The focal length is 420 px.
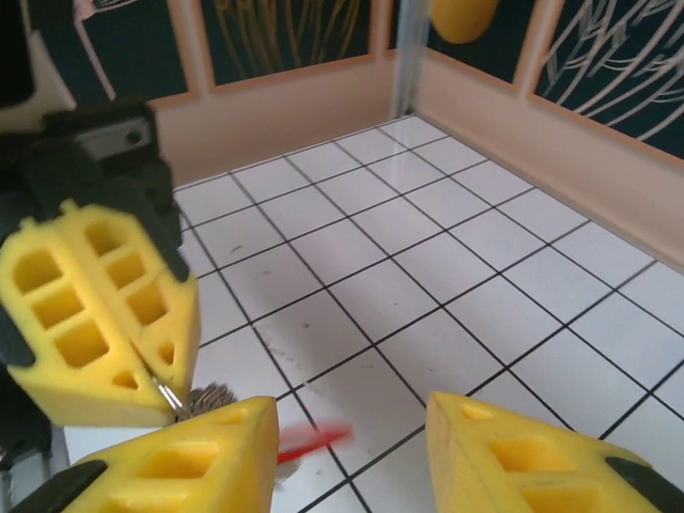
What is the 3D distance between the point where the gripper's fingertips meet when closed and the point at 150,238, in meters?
0.079

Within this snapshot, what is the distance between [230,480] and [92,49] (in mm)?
672

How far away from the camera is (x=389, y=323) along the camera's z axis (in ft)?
1.581

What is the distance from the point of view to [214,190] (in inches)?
26.06

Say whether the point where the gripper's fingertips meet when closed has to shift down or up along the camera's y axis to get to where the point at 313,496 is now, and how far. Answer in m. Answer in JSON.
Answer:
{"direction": "down", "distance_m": 0.163}

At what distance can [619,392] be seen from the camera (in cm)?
42.3

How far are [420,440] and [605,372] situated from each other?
0.216m

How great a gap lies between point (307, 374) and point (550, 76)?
0.572 m

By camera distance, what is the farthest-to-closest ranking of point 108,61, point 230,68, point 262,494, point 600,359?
1. point 230,68
2. point 108,61
3. point 600,359
4. point 262,494

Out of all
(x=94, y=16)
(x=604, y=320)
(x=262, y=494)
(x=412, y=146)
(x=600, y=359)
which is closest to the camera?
(x=262, y=494)

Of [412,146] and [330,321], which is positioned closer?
[330,321]

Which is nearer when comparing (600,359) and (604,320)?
(600,359)

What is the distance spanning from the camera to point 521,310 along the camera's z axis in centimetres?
49.7

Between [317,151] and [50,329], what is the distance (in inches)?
26.81

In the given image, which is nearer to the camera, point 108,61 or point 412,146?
point 108,61

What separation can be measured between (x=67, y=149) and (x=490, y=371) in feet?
1.377

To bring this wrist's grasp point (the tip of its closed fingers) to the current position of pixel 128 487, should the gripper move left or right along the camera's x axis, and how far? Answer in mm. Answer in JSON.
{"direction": "left", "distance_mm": 32}

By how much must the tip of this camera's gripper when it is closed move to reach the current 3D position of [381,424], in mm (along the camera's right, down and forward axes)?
(35, 120, 303)

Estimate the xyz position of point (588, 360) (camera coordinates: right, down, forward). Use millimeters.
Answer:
(264, 107, 449)

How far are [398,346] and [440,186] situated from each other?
0.322 meters

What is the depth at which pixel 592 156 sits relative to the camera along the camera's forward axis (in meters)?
0.631

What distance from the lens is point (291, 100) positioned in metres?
0.772

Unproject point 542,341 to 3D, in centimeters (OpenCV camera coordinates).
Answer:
(22.3, 8.9, 46.6)

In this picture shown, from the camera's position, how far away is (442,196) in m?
0.660

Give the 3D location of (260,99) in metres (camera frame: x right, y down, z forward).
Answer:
(-0.143, -0.282, 0.736)

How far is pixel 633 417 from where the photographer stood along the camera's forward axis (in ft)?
1.323

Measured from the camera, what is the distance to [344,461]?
0.373m
